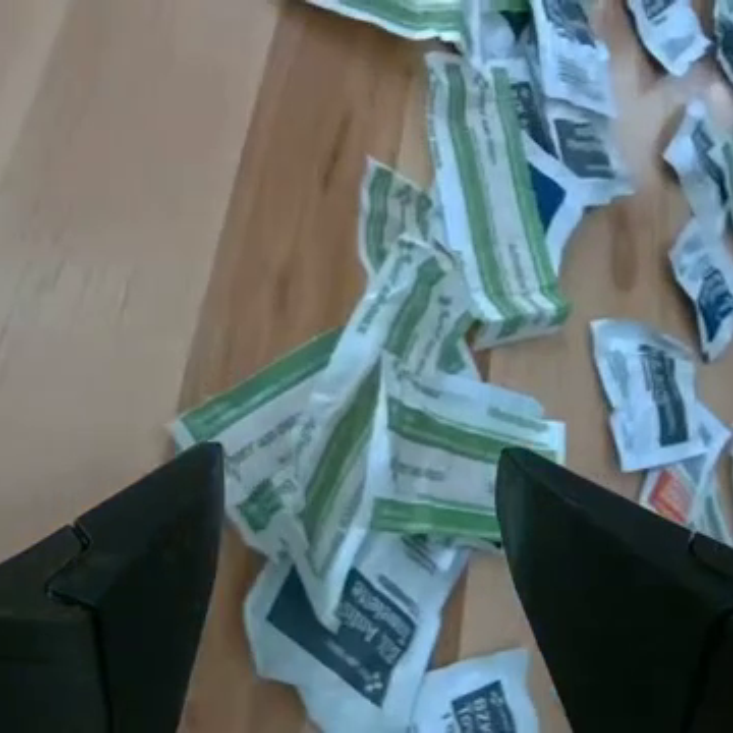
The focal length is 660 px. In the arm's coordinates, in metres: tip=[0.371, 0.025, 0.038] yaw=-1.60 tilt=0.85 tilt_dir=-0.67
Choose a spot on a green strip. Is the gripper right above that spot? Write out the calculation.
Green strip: pixel (231, 406)
Going straight down, the gripper lands at: (273, 503)
Gap right in the picture ≈ -0.010 m
Gap up in the picture ≈ 0.019 m
Picture right, in the arm's axes = (cos(yaw), sin(yaw)) = (cos(-1.60), sin(-1.60)) = (-0.029, -1.000)
Picture up, in the arm's axes = (-sin(yaw), cos(yaw)) = (1.000, -0.029)
Move = gap right * picture right + gap up * picture up = -0.010 * (-0.029, -1.000) + 0.019 * (1.000, -0.029) = (0.019, 0.009) m
Target = tip + move = (0.371, 0.025) + (0.019, 0.009) = (0.390, 0.034) m
Distance to move = sqrt(0.019^2 + 0.009^2) = 0.021 m
Lined up (within 0.02 m)? 0.021 >= 0.02, so no
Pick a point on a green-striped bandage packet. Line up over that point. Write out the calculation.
Green-striped bandage packet: pixel (475, 135)
Going straight down, the gripper lands at: (273, 503)
Gap right in the picture ≈ 0.062 m
Gap up in the picture ≈ 0.109 m
Picture right, in the arm's axes = (cos(yaw), sin(yaw)) = (cos(-1.60), sin(-1.60)) = (-0.029, -1.000)
Picture up, in the arm's axes = (-sin(yaw), cos(yaw)) = (1.000, -0.029)
Move = gap right * picture right + gap up * picture up = 0.062 * (-0.029, -1.000) + 0.109 * (1.000, -0.029) = (0.107, -0.065) m
Target = tip + move = (0.371, 0.025) + (0.107, -0.065) = (0.478, -0.040) m
Distance to move = sqrt(0.107^2 + (-0.065)^2) = 0.125 m
Lined up before moving (within 0.02 m)? 0.125 >= 0.02, so no
